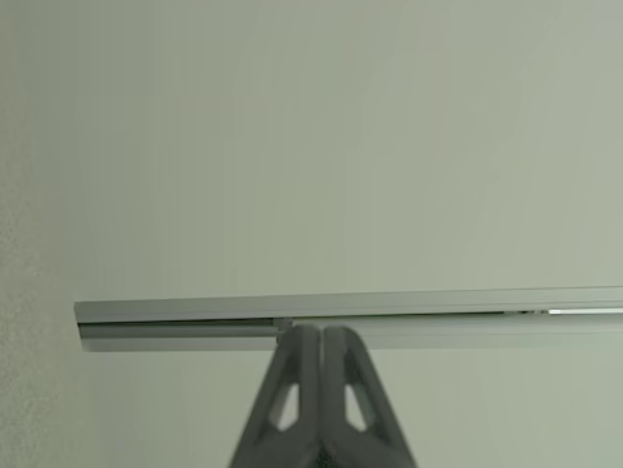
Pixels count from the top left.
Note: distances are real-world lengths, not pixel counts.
line length the spot at pixel 298,269 to the spot at pixel 310,217: 64mm.
the spot at pixel 472,349 depth from viewpoint: 725mm.
range to the spot at pixel 589,80: 659mm.
depth to the spot at pixel 251,168: 698mm.
the spot at pixel 449,464 distance from lens: 758mm.
depth at the spot at pixel 263,152: 693mm.
measured depth of the spot at pixel 298,269: 741mm.
the spot at pixel 310,217 depth (from camera): 717mm.
